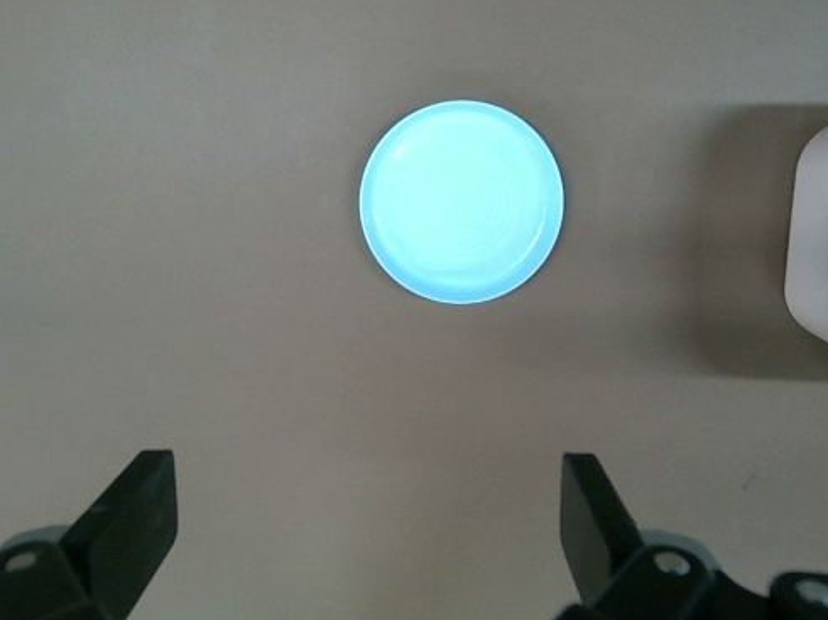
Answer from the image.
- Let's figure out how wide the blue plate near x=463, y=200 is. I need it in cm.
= 18.6
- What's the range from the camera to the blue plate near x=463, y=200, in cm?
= 60.7
